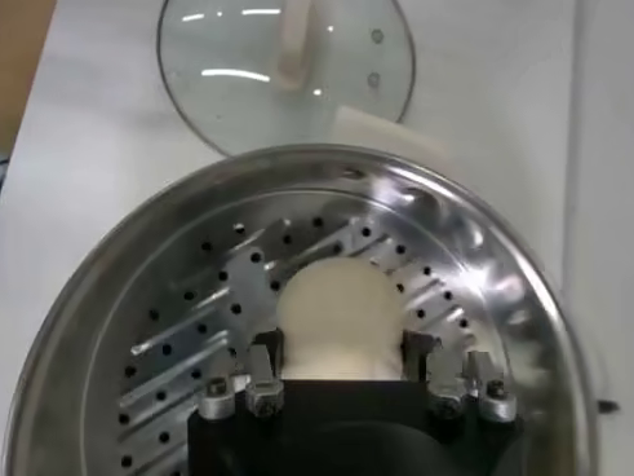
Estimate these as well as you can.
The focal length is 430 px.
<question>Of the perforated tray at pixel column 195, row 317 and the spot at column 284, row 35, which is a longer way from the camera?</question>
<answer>spot at column 284, row 35</answer>
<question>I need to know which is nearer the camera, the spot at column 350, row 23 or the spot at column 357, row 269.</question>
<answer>spot at column 357, row 269</answer>
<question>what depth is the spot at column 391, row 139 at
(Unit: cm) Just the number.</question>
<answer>26.7</answer>
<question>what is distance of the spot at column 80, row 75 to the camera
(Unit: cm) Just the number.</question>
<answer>44.4</answer>
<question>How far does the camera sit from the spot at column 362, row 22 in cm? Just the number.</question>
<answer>49.9</answer>
